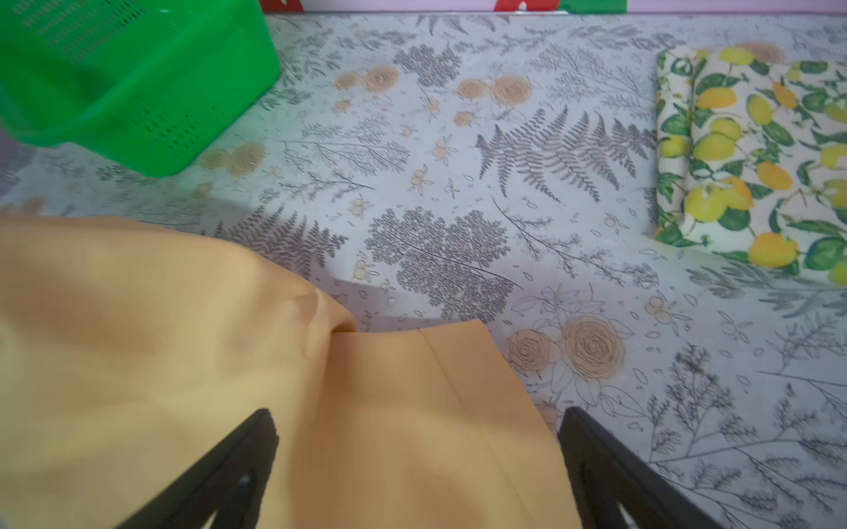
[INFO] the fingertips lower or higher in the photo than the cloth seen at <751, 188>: Lower.
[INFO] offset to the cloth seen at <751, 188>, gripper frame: Right 21.9 centimeters, up 3.9 centimeters and forward 13.4 centimeters.
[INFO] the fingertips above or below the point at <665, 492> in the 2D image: Above.
